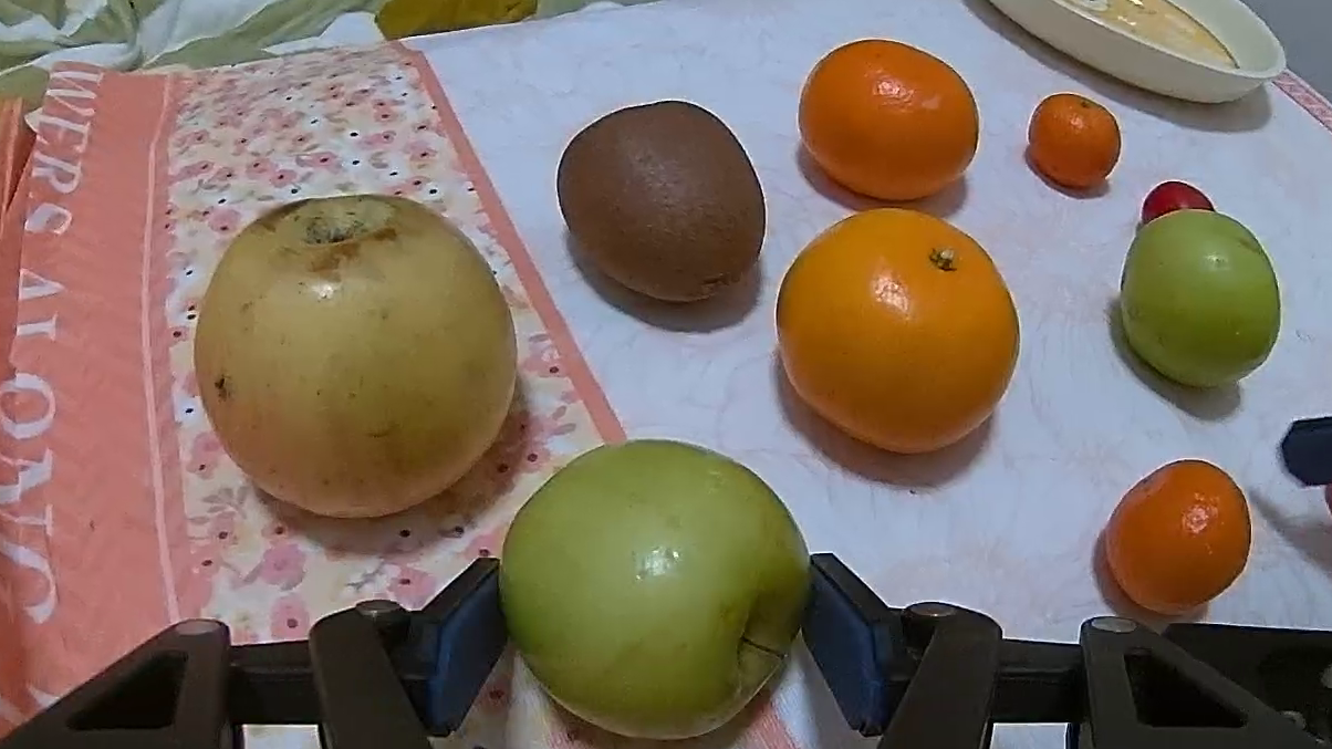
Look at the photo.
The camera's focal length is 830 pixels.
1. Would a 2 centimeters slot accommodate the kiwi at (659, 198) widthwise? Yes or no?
no
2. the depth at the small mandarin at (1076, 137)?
~25.9 centimeters
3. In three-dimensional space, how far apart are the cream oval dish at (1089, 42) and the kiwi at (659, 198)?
~24.9 centimeters
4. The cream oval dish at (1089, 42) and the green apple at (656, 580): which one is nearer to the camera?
the green apple
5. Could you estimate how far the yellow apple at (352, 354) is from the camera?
~14.6 centimeters
